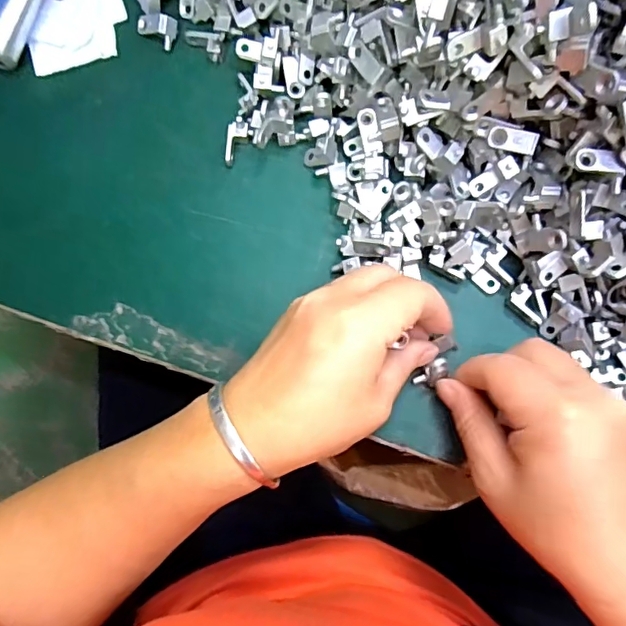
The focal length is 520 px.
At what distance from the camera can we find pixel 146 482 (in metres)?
0.22

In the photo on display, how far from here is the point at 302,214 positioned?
0.999 ft

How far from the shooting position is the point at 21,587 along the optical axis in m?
0.22

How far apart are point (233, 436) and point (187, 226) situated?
0.14 metres

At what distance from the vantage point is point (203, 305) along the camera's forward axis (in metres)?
0.30

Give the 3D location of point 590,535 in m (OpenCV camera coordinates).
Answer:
(0.110, 0.088, 0.200)

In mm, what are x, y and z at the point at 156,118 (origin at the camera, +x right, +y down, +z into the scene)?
(-92, -113, 318)

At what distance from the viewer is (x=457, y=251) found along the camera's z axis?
277 mm

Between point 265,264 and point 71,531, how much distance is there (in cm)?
16.7

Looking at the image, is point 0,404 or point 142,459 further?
point 0,404

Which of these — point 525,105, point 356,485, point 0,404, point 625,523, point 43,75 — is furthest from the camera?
point 0,404

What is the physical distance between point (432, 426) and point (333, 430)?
0.08 metres

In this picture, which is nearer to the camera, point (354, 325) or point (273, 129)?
point (354, 325)

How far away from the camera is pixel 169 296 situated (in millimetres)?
301

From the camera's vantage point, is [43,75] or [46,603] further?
[43,75]

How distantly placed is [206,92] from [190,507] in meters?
0.23

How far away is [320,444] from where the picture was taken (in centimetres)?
22.2

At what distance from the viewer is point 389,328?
0.22 metres

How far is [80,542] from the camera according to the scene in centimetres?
22.3

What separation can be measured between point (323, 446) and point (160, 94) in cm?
23.2

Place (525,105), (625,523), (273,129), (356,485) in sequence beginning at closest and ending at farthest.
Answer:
(625,523), (525,105), (273,129), (356,485)

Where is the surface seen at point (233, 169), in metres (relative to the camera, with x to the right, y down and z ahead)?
(-0.046, -0.081, 0.309)

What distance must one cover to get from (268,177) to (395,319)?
13.0cm
